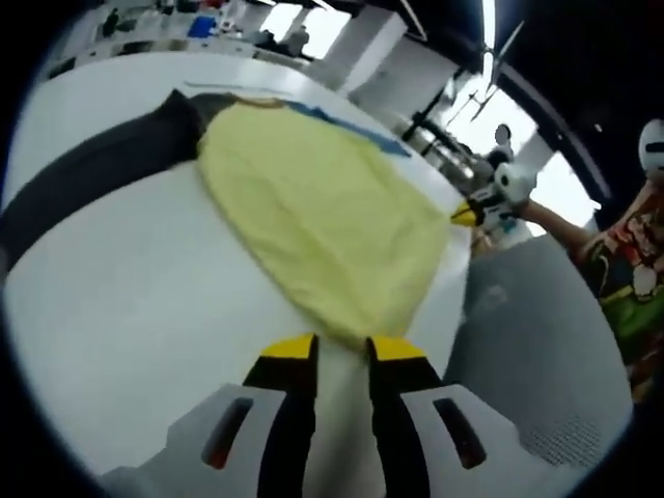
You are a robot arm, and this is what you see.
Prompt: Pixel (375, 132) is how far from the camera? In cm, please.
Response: 61.5 cm from the camera.

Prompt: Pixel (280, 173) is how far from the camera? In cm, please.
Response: 21.4 cm from the camera.

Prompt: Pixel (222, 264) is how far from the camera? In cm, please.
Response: 12.6 cm from the camera.

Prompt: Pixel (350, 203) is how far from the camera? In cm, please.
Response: 24.6 cm from the camera.

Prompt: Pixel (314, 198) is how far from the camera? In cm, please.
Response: 21.8 cm from the camera.

